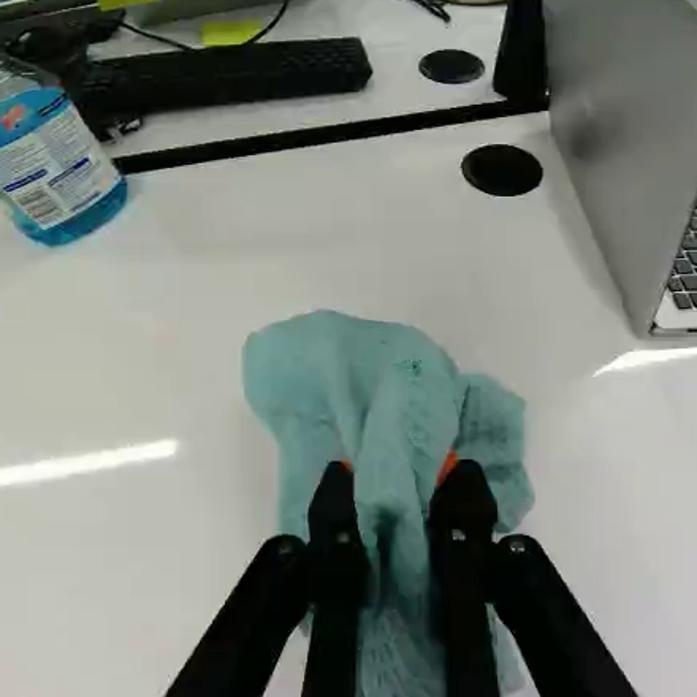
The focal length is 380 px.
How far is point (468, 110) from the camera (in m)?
0.466
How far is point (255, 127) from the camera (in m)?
0.453
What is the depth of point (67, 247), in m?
0.372
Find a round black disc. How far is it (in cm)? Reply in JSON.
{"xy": [502, 170], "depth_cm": 41.5}
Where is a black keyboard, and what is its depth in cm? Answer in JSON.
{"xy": [225, 81], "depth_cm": 45.3}
